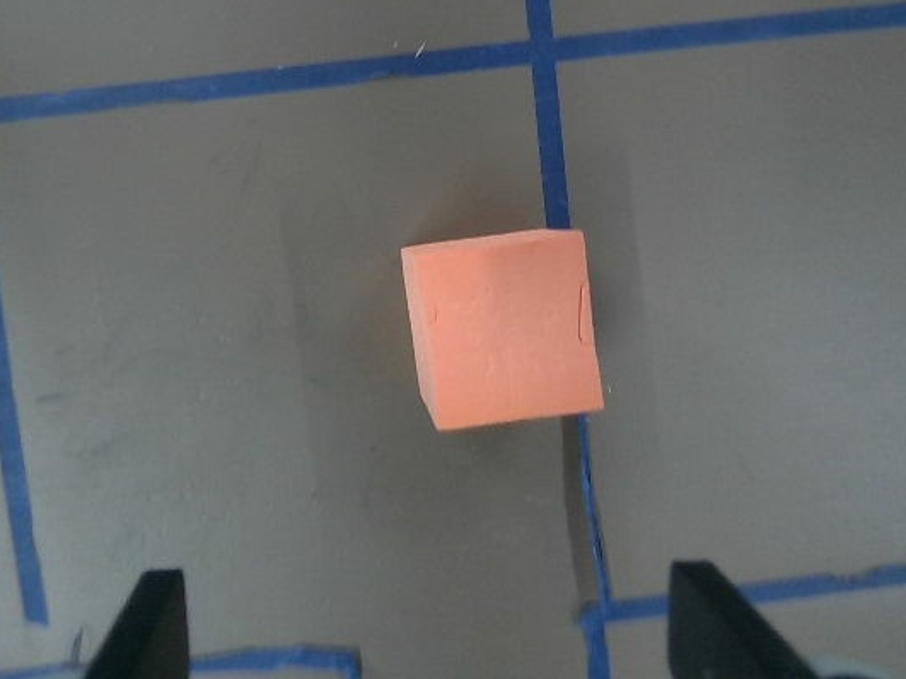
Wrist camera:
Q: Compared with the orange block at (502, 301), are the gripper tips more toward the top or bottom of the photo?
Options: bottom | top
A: bottom
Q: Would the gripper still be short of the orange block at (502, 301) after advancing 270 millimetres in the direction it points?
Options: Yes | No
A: No
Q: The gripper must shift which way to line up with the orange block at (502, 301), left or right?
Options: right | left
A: right
